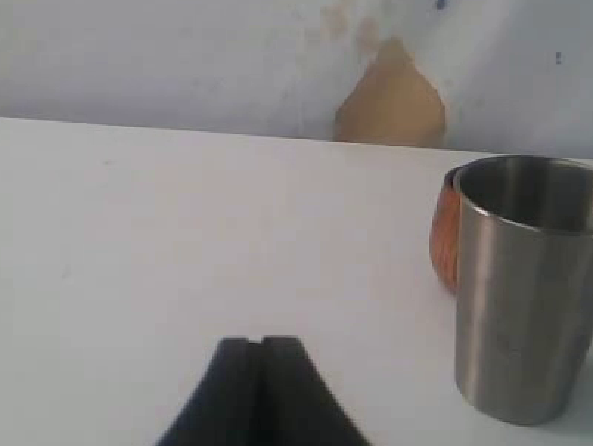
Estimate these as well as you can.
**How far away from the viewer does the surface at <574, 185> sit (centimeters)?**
About 38.3 centimeters.

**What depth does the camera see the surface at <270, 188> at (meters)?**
About 0.616 meters.

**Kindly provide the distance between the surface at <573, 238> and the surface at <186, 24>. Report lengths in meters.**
About 0.482 meters.

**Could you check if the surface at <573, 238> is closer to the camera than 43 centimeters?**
Yes.

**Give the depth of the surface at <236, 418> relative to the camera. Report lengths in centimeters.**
About 8.9 centimeters.

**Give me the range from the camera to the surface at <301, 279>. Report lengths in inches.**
About 19.4 inches.

